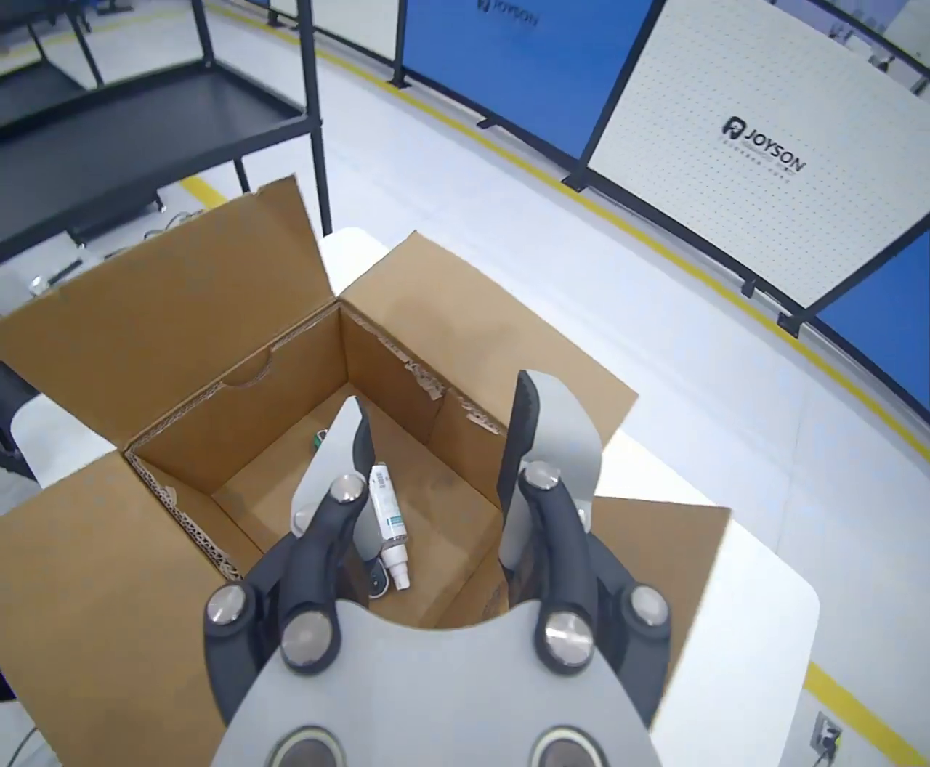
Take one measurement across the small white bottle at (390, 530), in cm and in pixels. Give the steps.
True size ≈ 13.0 cm
Edges: (379, 462), (401, 589)
Apparent size = sqrt((401 - 379)^2 + (589 - 462)^2) = 129 px
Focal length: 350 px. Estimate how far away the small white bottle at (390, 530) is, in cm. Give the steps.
Depth = focal length * true size / apparent size = 350 * 13.0 / 129 = 35.3 cm
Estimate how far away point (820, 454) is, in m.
1.456
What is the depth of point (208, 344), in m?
0.287
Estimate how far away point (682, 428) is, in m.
1.381
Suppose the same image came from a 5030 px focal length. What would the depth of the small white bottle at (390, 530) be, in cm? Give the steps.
Depth = focal length * true size / apparent size = 5030 * 13.0 / 129 = 506.9 cm
